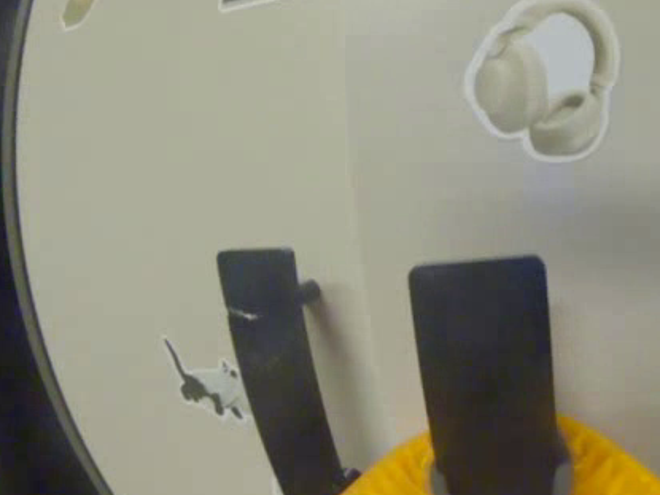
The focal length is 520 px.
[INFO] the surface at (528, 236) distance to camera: 0.144 m
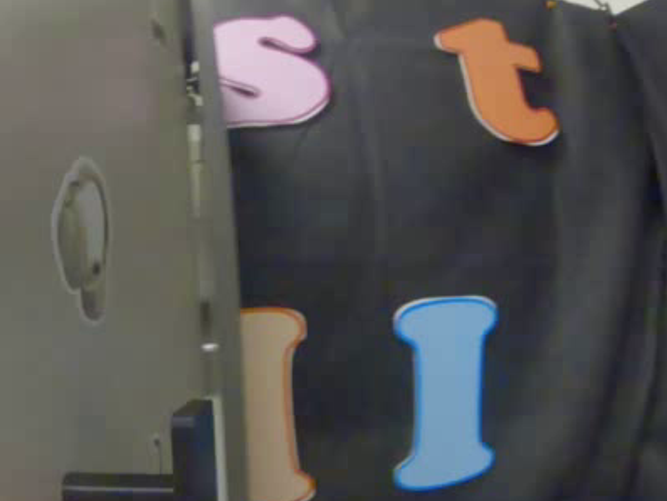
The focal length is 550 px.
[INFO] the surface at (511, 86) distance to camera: 0.849 m
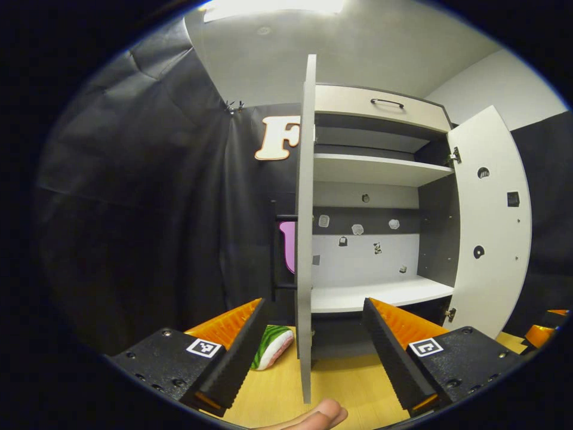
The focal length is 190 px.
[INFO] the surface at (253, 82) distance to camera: 1.049 m
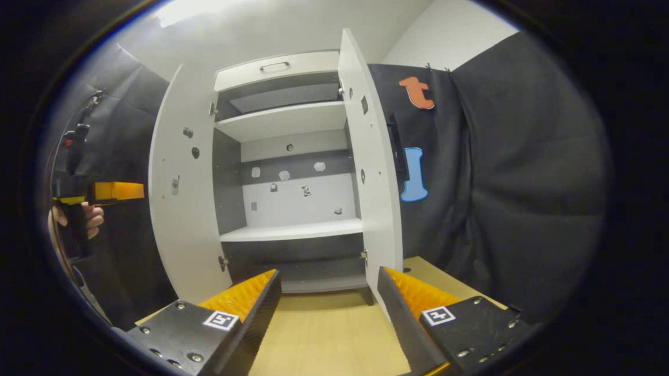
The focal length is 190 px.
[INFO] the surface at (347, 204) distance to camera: 0.851 m
